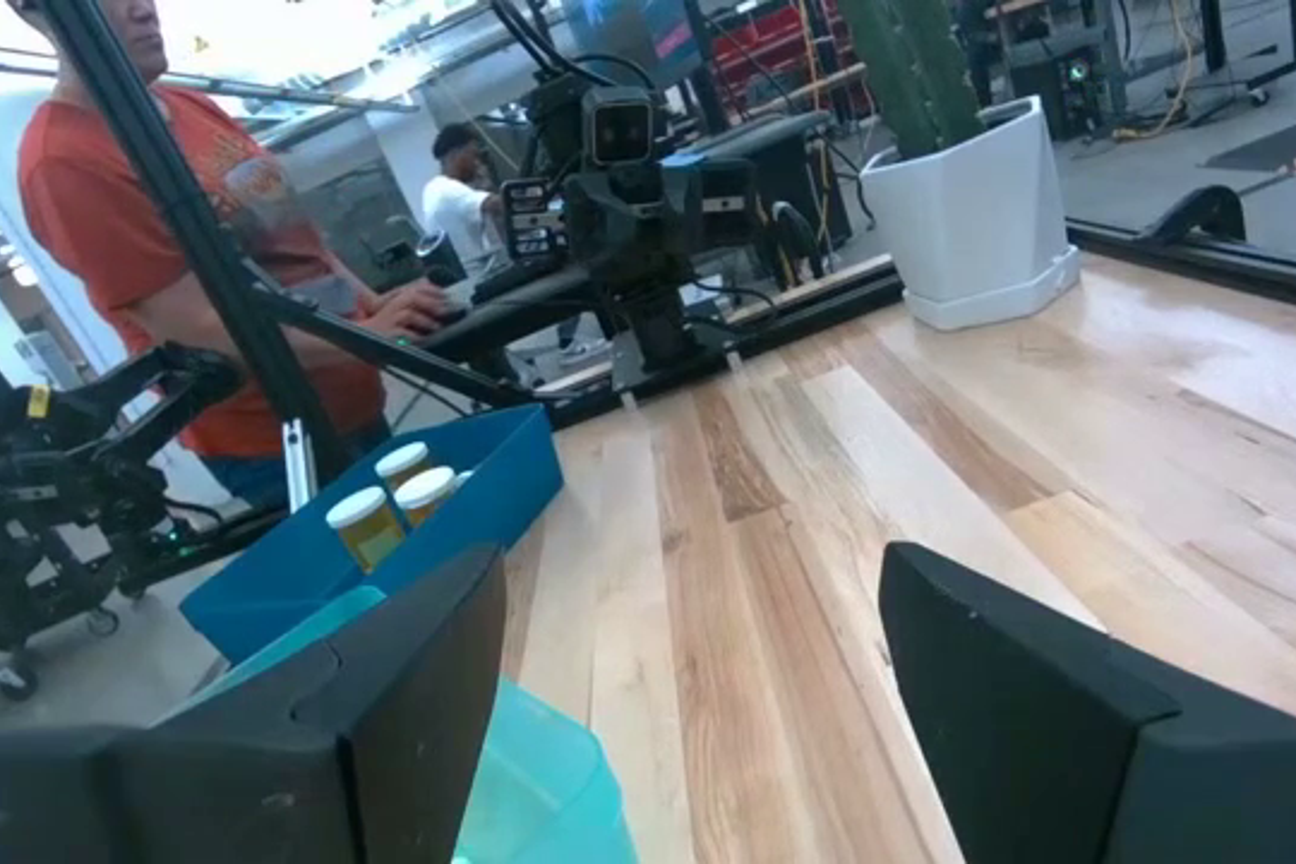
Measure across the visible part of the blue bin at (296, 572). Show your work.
True size ≈ 29.3 cm
Edges: (181, 609), (553, 448)
Size in pixels = √((553 − 181)² + (609 − 448)²) = 405 px
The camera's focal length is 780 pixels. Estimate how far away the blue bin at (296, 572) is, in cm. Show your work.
Distance = focal length × true size ÷ size in pixels = 780 × 29.3 ÷ 405 = 56.4 cm
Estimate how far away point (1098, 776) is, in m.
0.061
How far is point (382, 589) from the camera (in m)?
0.471
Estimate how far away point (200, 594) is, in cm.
55.3
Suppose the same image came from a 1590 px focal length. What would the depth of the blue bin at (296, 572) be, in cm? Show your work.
Distance = focal length × true size ÷ size in pixels = 1590 × 29.3 ÷ 405 = 115.0 cm
